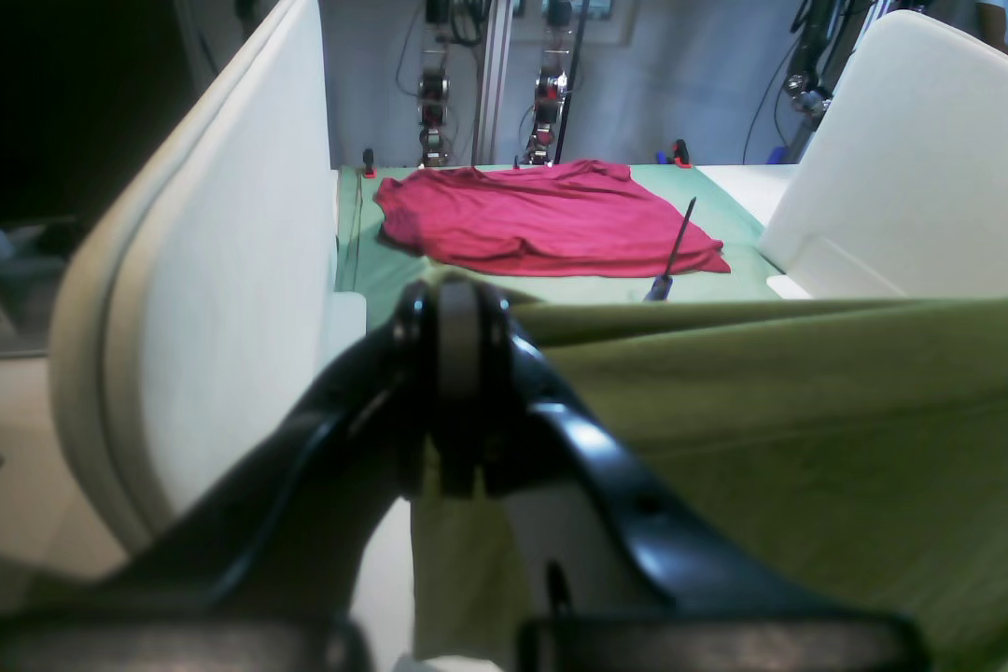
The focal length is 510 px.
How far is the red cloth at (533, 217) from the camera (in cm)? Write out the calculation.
Physical size ≈ 62.1 cm
Edges: (385, 216), (681, 219)
Size in pixels = √((681 − 385)² + (219 − 216)²) = 296 px
Depth = focal length × physical size / size in pixels = 510 × 62.1 / 296 = 107.0 cm
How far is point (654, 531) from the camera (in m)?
0.06
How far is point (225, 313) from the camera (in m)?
0.25
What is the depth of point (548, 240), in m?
1.00
